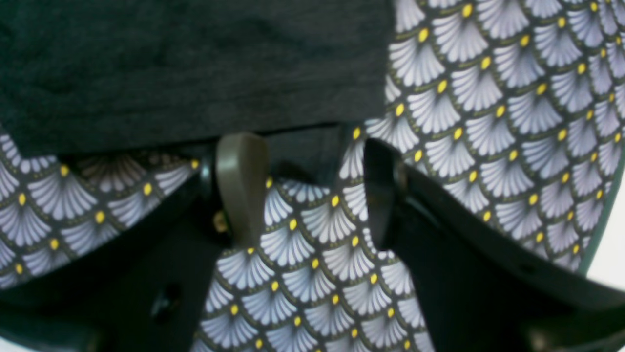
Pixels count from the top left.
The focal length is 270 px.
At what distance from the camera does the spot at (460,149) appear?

Estimated at 15.4 cm.

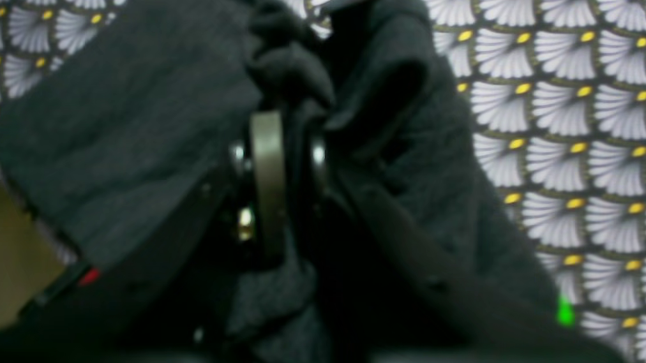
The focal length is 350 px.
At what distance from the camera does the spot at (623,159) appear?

Estimated at 17.9 cm.

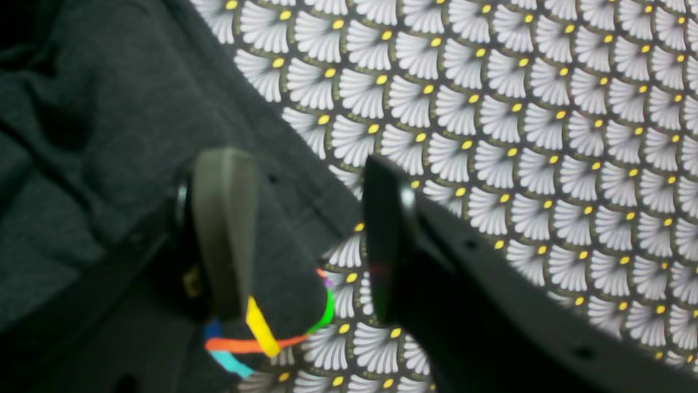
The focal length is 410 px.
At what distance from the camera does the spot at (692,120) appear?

Estimated at 28.4 cm.

